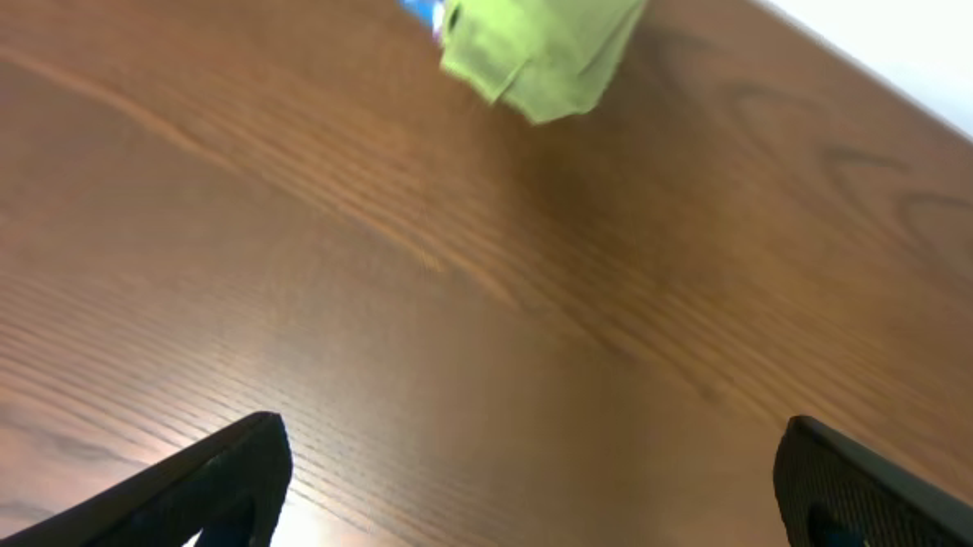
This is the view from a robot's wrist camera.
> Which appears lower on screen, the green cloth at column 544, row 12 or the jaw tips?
the jaw tips
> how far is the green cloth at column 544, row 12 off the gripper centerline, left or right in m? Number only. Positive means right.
+0.011
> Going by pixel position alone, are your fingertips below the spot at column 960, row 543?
no
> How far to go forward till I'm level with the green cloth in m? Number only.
0.312
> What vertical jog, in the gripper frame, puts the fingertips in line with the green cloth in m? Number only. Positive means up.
+0.061
